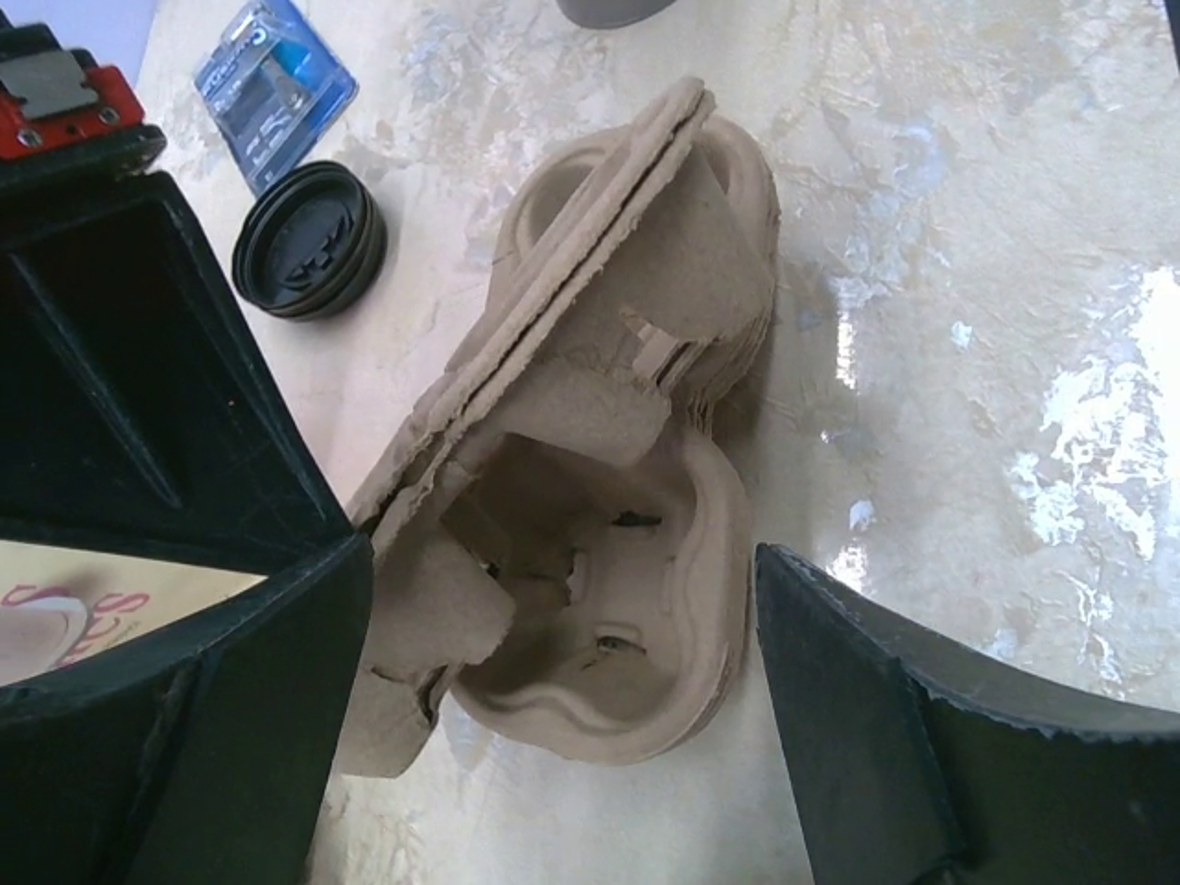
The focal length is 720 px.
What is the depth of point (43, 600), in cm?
29.8
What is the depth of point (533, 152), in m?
0.368
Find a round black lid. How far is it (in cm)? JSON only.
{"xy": [308, 249], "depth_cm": 40.9}
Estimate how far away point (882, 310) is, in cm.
26.0
